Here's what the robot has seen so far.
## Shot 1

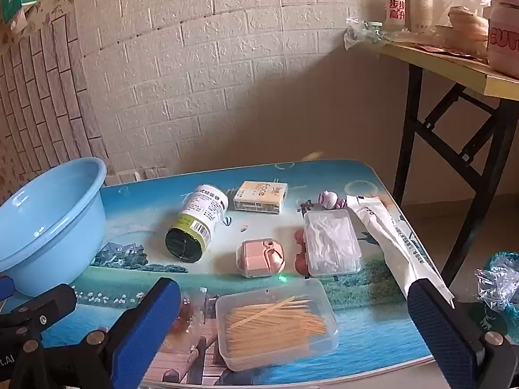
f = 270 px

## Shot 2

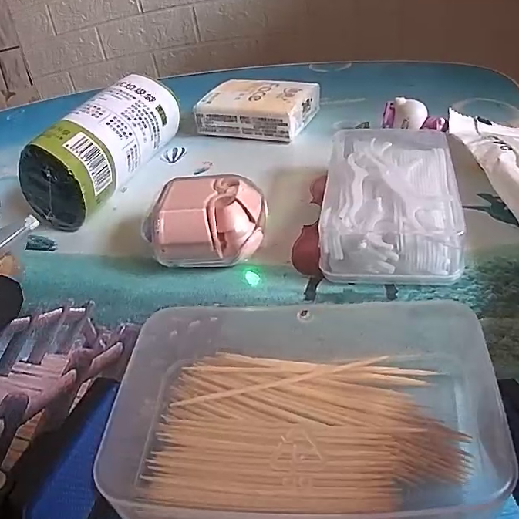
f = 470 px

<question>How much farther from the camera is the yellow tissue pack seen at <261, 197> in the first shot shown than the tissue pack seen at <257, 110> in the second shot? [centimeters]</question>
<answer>9.6</answer>
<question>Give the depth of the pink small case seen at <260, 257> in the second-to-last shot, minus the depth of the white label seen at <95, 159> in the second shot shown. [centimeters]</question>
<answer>5.4</answer>
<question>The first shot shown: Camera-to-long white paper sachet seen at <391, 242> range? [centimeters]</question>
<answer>26.6</answer>
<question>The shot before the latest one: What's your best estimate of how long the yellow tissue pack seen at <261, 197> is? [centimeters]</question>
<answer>6.7</answer>
